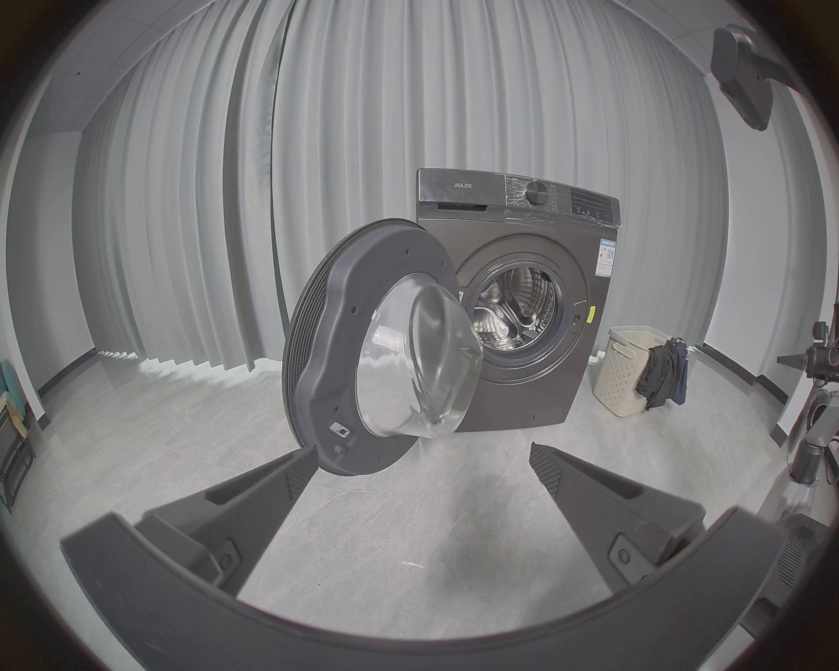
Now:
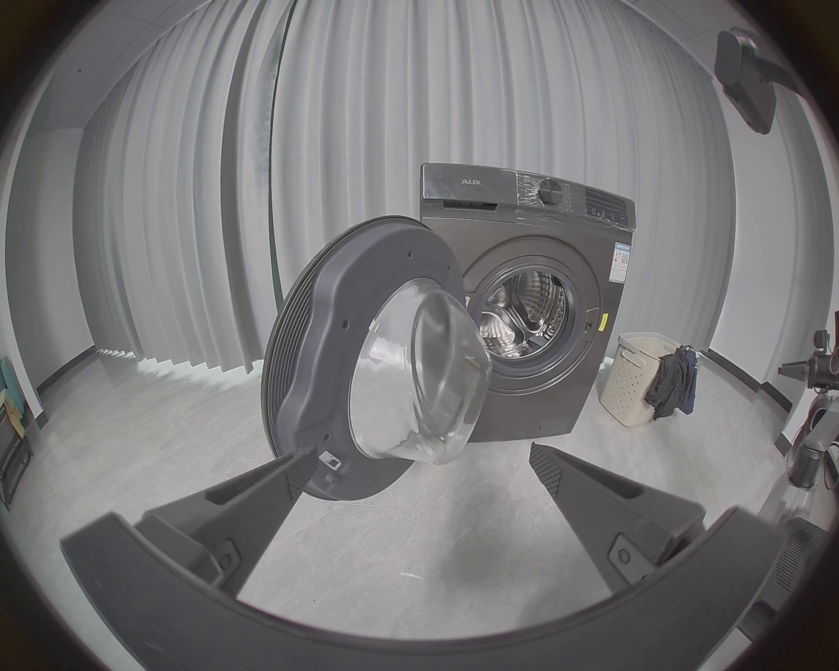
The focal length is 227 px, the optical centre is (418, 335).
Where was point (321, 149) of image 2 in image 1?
[321, 152]
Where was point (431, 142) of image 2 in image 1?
[426, 145]
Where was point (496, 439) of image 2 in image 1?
[491, 428]
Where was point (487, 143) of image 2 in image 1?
[479, 146]
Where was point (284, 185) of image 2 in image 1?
[285, 188]
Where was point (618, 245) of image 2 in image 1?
[603, 241]
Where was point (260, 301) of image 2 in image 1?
[262, 300]
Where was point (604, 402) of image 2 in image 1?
[597, 393]
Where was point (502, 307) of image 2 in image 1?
[496, 302]
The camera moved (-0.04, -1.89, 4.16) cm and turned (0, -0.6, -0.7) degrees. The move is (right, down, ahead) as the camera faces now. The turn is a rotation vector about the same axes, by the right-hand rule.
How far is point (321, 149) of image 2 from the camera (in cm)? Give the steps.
Match in image 1: (321, 152)
Lens distortion: too large to triangulate
Estimated depth ~ 76.2 cm
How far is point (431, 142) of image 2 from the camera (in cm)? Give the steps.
Match in image 1: (426, 145)
Lens distortion: too large to triangulate
Estimated depth ~ 79.7 cm
